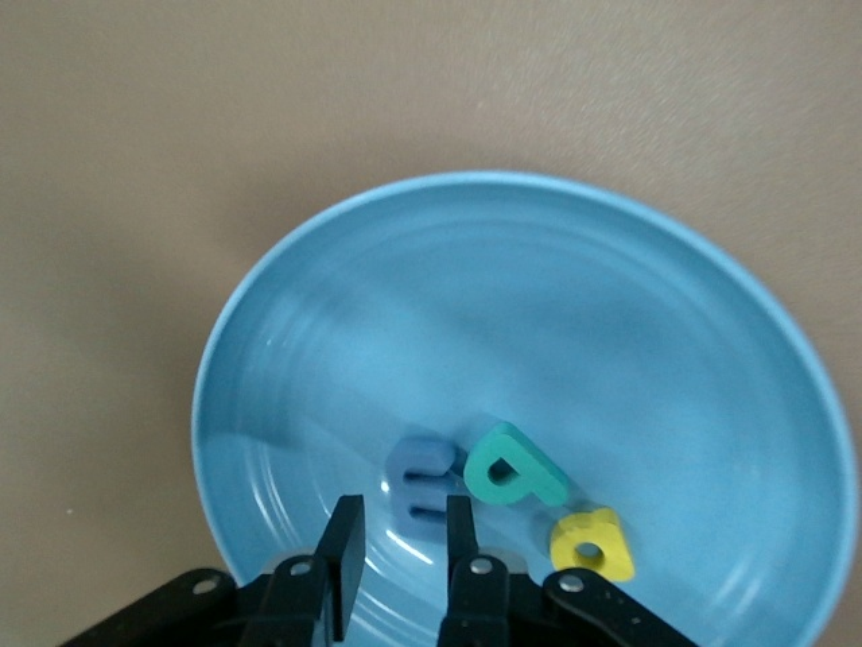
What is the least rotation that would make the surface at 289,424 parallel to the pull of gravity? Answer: about 68°
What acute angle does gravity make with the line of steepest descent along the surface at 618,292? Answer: about 80°
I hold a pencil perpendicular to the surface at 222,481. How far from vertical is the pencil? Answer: about 43°
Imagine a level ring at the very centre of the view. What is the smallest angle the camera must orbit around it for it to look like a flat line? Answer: about 69°
